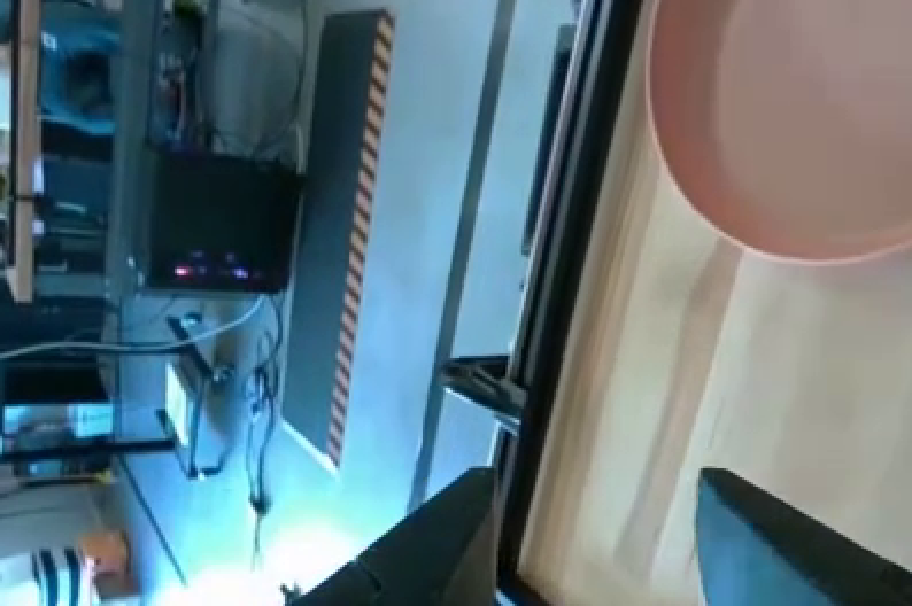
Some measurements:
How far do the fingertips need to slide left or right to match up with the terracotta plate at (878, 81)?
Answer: Right: 119 mm.
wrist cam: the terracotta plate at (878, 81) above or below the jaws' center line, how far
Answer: Up: 64 mm.
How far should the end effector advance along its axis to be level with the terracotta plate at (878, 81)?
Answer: About 207 mm.
